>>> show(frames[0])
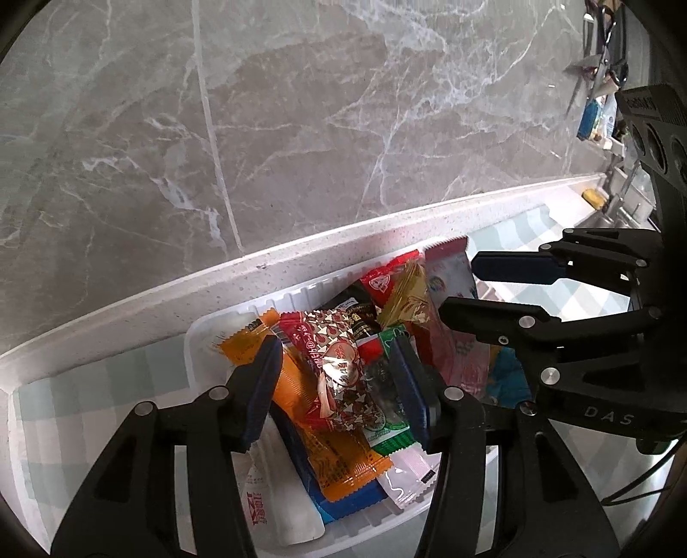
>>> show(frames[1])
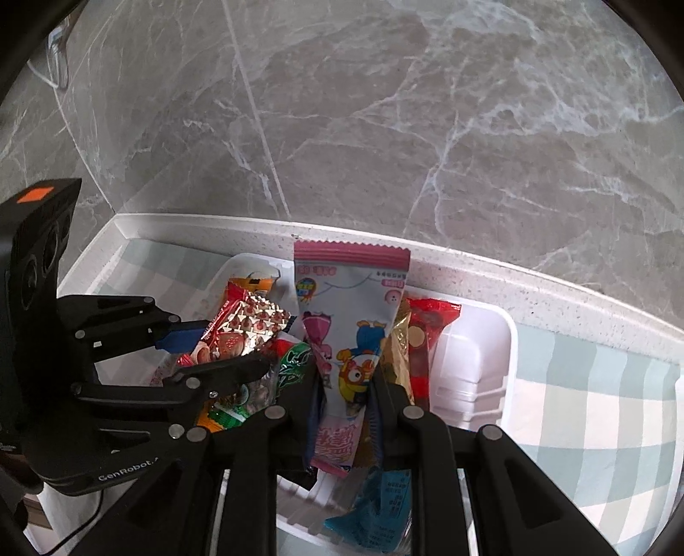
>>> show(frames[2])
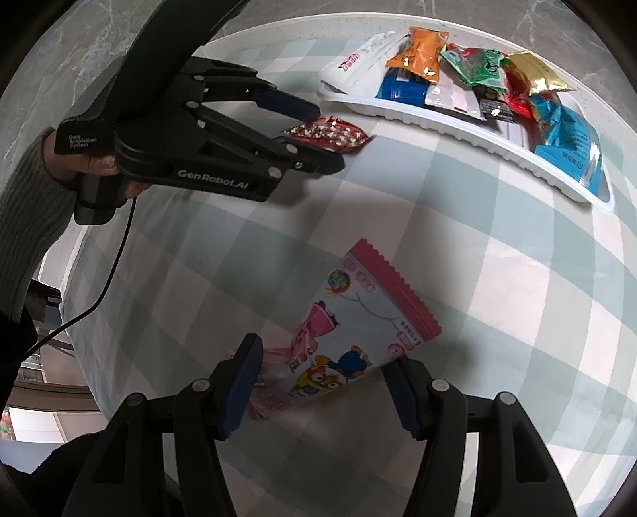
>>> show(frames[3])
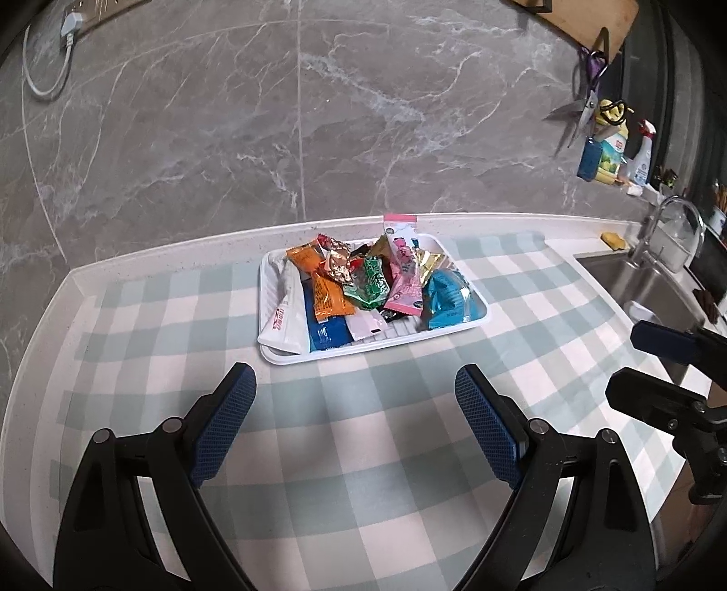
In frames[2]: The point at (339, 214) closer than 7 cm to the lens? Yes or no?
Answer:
No.
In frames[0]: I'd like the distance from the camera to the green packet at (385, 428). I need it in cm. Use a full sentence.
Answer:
The z-distance from the camera to the green packet at (385, 428) is 13.2 cm.
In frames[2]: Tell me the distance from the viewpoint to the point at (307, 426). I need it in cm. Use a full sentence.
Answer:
The picture puts the point at (307, 426) at a depth of 12.2 cm.
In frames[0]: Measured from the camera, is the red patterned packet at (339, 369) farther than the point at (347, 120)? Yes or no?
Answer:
No.
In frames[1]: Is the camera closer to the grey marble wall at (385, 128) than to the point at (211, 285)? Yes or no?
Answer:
Yes.
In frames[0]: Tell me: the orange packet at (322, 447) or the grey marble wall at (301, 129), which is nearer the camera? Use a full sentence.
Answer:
Of the orange packet at (322, 447) and the grey marble wall at (301, 129), nearest the camera position is the orange packet.
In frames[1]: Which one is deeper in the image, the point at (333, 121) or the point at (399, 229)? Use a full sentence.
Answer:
In terms of distance to the camera, between the point at (399, 229) and the point at (333, 121) the larger belongs to the point at (399, 229).
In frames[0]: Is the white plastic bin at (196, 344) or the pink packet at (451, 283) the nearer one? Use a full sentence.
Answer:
Measured from the camera, the closer of the white plastic bin at (196, 344) and the pink packet at (451, 283) is the pink packet.
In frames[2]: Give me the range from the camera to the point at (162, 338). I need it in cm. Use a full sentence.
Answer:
The point at (162, 338) appears at a camera distance of 16.1 cm.
